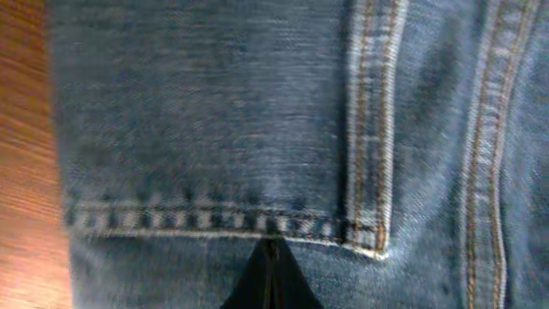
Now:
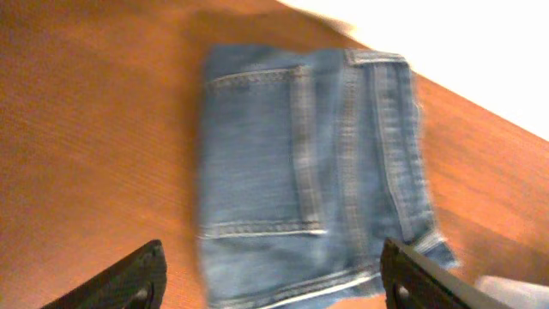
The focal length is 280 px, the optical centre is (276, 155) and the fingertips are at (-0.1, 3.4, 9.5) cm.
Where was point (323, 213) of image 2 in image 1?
[403, 204]
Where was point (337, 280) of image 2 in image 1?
out of view
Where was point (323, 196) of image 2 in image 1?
[412, 159]
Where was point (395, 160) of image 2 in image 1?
out of view
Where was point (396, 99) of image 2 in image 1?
out of view
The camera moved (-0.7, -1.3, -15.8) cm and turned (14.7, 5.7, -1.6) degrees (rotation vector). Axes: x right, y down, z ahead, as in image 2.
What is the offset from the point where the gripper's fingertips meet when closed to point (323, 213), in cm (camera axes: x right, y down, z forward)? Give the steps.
In image 1: (403, 204)
Lens distortion: small
Corrected for the turn = (403, 204) rotated by (-14.7, -5.7, 1.6) degrees = (377, 283)
Disparity in y = 283 - 213 = 70 px
Pixels from centre = 283 - 155 = 128 px
Depth = (focal length * move down - pixels from centre * move ahead) / disparity = (280 * (-1.3) - 128 * (-15.8)) / 70 = (-364 - (-2022.4)) / 70 = 1658.4 / 70 = 23.7 cm
Right of the camera = (x - centre x) * depth / focal length = (323 - 276) * 23.7 / 280 = 4.0 cm
Down from the camera = (y - centre y) * depth / focal length = (213 - 155) * 23.7 / 280 = 4.9 cm
From the fingertips = (right, down, depth) - fingertips = (4.0, 4.9, 23.7) - (-0.1, 3.4, 9.5) = (4.1, 1.5, 14.2) cm
Between the fingers? no
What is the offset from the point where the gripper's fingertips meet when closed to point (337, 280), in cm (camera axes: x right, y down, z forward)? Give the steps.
In image 1: out of view, so can't triangulate
Depth ≈ 24.1 cm
Right of the camera = (x - centre x) * depth / focal length = (337 - 276) * 24.1 / 280 = 5.3 cm
Down from the camera = (y - centre y) * depth / focal length = (280 - 155) * 24.1 / 280 = 10.8 cm
From the fingertips = (right, down, depth) - fingertips = (5.3, 10.8, 24.1) - (-0.1, 3.4, 9.5) = (5.4, 7.4, 14.6) cm
Between the fingers? no
